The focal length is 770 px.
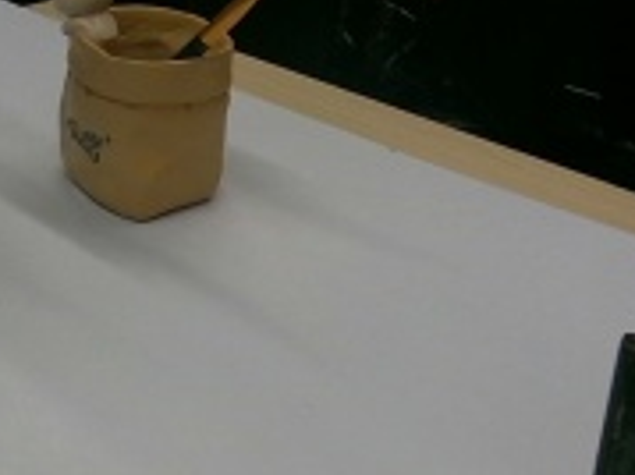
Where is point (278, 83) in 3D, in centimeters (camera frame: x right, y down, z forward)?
(-3.0, -10.9, 56.7)

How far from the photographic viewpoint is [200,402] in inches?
10.12

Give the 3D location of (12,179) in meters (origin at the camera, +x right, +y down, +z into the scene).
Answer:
(-0.152, -0.030, 0.368)

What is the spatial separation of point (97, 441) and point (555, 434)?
0.500 ft

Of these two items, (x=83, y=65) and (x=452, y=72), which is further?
(x=452, y=72)

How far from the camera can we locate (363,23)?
1.824 metres

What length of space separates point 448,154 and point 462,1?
5.022 ft

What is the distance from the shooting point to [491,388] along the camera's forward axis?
28.8cm

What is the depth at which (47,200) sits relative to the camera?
35.5 cm

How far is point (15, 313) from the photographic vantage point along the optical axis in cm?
28.0

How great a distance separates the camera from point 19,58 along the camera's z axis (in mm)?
507

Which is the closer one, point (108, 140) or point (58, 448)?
point (58, 448)

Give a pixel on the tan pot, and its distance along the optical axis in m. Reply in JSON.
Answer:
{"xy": [147, 118], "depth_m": 0.323}

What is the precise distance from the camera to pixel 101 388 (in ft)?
0.835

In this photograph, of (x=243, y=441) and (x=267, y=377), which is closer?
(x=243, y=441)

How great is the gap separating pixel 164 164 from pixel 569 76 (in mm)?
1720

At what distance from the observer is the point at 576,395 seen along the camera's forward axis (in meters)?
0.292

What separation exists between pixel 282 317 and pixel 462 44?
1.768 metres
